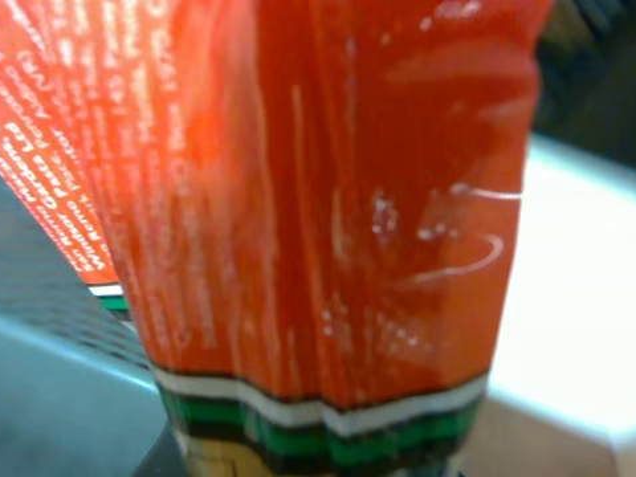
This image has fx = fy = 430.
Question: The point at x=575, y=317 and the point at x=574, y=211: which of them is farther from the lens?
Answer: the point at x=575, y=317

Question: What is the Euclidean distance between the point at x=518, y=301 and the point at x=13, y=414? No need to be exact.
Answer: 0.62 m

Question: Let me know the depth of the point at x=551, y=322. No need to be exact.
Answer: 0.57 m

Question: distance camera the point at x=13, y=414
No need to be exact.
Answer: 0.47 m

